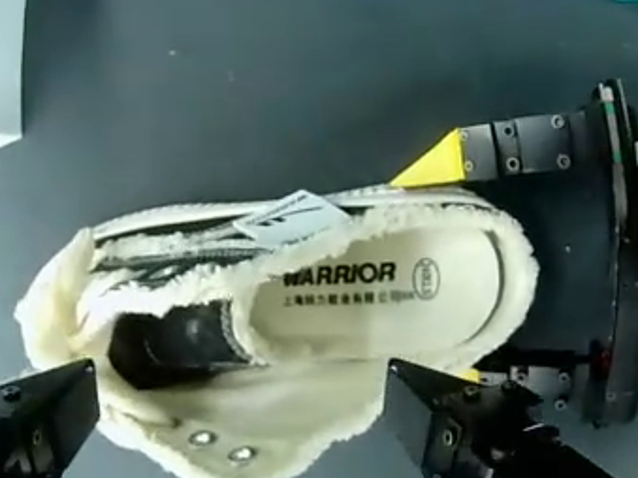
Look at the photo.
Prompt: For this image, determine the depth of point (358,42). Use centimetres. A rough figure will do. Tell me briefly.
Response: Point (358,42) appears at a camera distance of 19 cm.

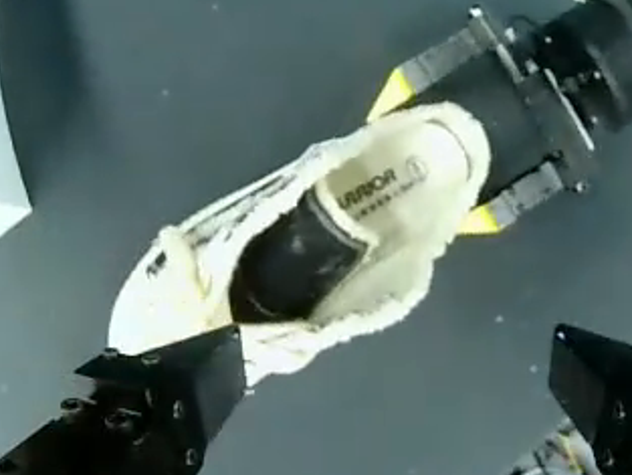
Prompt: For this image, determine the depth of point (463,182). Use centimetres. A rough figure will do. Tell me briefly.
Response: Point (463,182) appears at a camera distance of 25 cm.

